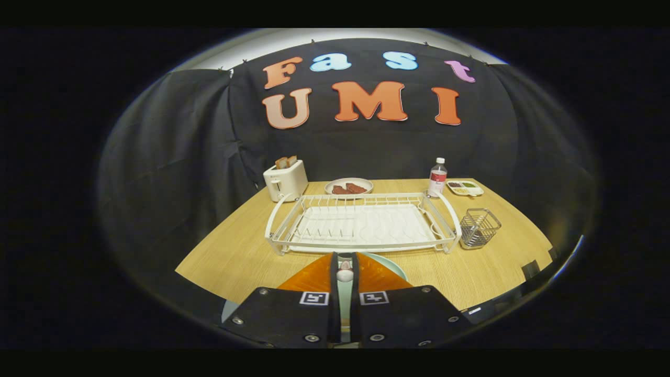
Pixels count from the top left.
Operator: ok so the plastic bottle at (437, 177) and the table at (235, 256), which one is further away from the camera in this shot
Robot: The plastic bottle
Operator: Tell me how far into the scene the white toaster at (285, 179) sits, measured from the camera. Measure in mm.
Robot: 595 millimetres
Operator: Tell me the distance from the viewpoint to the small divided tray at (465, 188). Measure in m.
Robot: 0.608 metres
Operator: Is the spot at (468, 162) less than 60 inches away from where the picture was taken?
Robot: Yep
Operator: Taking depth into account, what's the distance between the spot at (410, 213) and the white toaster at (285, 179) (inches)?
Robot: 17.7 inches
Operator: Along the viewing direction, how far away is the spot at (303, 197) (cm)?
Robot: 53.9 centimetres
